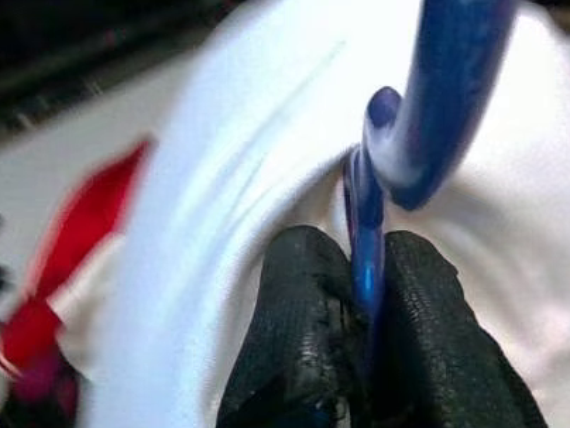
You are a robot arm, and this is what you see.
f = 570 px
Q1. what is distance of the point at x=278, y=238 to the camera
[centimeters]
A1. 8.5

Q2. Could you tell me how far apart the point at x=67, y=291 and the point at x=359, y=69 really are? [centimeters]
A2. 30.2

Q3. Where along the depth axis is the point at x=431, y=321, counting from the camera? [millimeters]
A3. 67

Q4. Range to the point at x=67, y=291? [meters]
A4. 0.374

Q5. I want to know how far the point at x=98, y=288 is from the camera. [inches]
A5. 14.9

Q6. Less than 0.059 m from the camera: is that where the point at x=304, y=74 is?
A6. no

